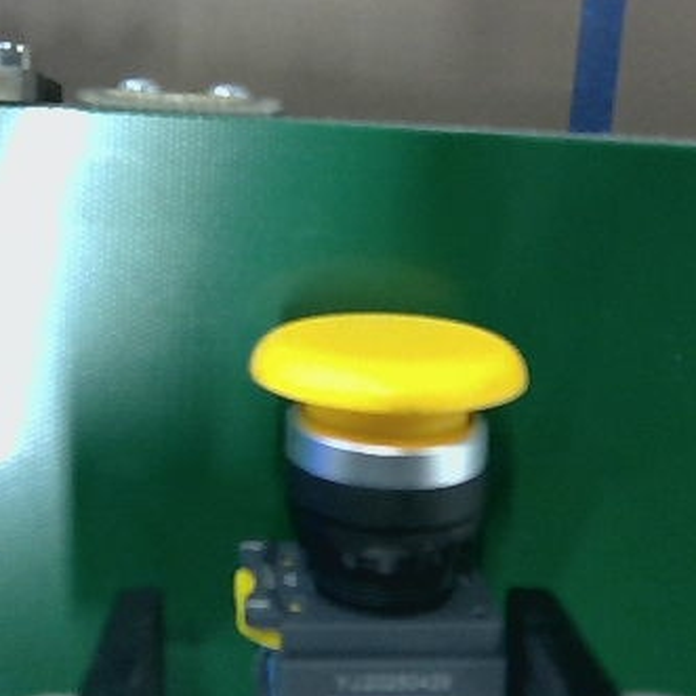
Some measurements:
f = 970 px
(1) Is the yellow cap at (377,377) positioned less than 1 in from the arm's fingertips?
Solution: no
